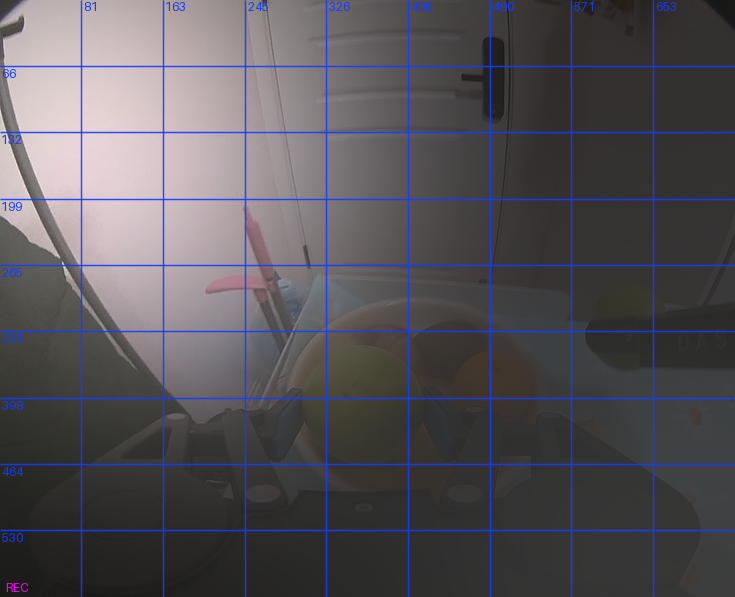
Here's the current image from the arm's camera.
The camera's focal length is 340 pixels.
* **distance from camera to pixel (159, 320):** 69 centimeters.
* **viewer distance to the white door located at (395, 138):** 103 centimeters.
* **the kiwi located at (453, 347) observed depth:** 28 centimeters.
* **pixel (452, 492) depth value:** 6 centimeters.
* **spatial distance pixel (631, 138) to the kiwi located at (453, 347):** 68 centimeters.
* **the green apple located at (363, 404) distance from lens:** 12 centimeters.
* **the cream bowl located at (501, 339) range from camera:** 29 centimeters.
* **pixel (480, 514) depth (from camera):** 5 centimeters.
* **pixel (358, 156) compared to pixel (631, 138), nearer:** Pixel (631, 138).
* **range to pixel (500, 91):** 83 centimeters.
